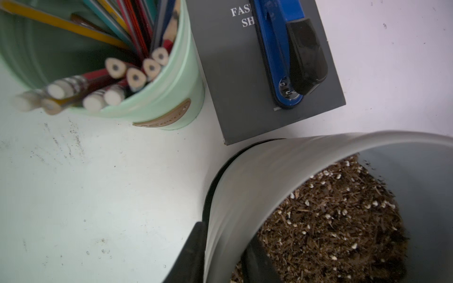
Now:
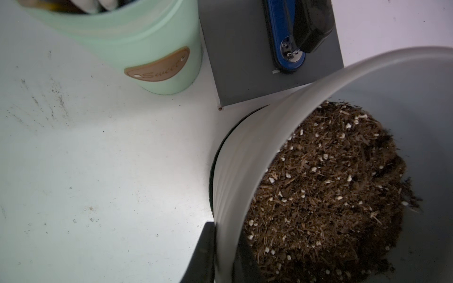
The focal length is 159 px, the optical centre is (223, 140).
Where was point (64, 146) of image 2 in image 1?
[80, 182]
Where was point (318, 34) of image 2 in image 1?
[312, 81]
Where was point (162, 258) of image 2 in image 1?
out of view
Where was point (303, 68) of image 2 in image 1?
[302, 103]
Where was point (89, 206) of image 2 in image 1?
[101, 238]
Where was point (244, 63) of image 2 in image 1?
[243, 100]
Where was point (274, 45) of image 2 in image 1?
[273, 85]
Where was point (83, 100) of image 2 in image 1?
[96, 138]
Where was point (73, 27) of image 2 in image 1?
[88, 114]
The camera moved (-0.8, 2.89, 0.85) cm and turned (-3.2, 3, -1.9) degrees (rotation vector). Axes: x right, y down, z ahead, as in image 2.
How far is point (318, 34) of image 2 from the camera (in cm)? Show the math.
Same point in image 1: (312, 81)
Lens distortion: small, but non-square pixels can throw off triangulation
Depth by eye ≈ 14.2 cm
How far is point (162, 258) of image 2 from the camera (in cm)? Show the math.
Same point in image 1: out of view, so can't triangulate
Depth by eye ≈ 23.5 cm
